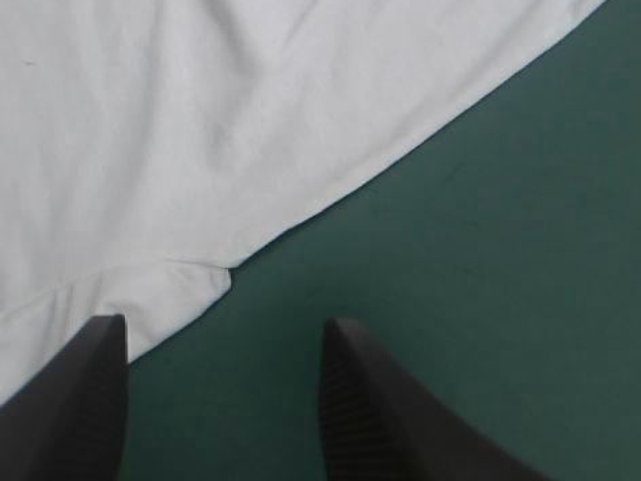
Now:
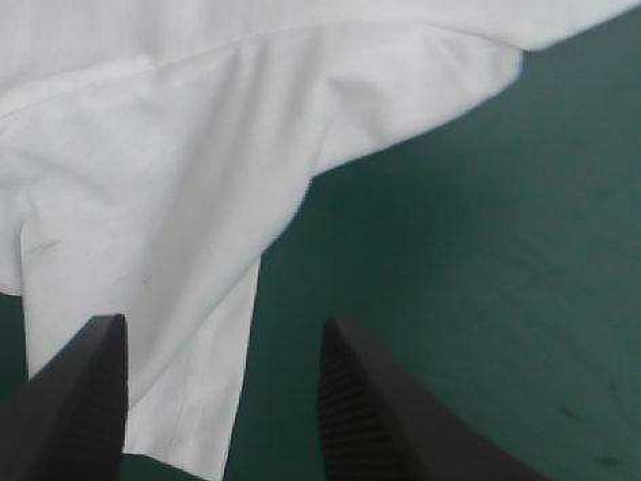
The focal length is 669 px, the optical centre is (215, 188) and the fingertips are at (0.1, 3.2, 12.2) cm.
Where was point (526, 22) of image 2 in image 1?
[222, 251]
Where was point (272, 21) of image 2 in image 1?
[75, 273]
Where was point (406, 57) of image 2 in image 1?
[156, 283]
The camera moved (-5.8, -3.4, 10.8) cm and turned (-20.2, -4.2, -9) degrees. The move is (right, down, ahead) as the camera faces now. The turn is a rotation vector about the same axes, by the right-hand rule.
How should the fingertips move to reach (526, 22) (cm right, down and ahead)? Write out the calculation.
Same point in image 1: (222, 251)
Lens distortion: small
Without the rotation = (222, 251) rotated by (20.2, 4.2, 9) degrees = (281, 16)
Shift in x = 281 - 526 = -245 px
Pixels from centre = 281 - 215 = 66 px
Depth = (focal length · move right - pixels from centre · move ahead) / shift = (669 · (-5.8) - 66 · 10.8) / (-245) = (-3880.2 - 712.8) / (-245) = -4593 / (-245) = 18.7 cm
Right of the camera = (x - centre x) · depth / focal length = (526 - 215) · 18.7 / 669 = 8.7 cm
Down from the camera = (y - centre y) · depth / focal length = (22 - 188) · 18.7 / 669 = -4.6 cm
From the fingertips = (right, down, depth) - fingertips = (8.7, -4.6, 18.7) - (0.1, 3.2, 12.2) = (8.6, -7.8, 6.5) cm
Is that point where the fingertips would close? no
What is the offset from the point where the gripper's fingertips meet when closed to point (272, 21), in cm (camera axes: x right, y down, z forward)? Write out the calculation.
Same point in image 1: (75, 273)
Lens distortion: small
Without the rotation = (75, 273) rotated by (20.2, 4.2, 9) degrees = (130, 16)
Shift in x = 130 - 272 = -142 px
Pixels from centre = 130 - 215 = -85 px
Depth = (focal length · move right - pixels from centre · move ahead) / shift = (669 · (-5.8) - (-85) · 10.8) / (-142) = (-3880.2 - (-918)) / (-142) = -2962.2 / (-142) = 20.9 cm
Right of the camera = (x - centre x) · depth / focal length = (272 - 215) · 20.9 / 669 = 1.8 cm
Down from the camera = (y - centre y) · depth / focal length = (21 - 188) · 20.9 / 669 = -5.2 cm
From the fingertips = (right, down, depth) - fingertips = (1.8, -5.2, 20.9) - (0.1, 3.2, 12.2) = (1.7, -8.4, 8.7) cm
Is that point where the fingertips would close? no
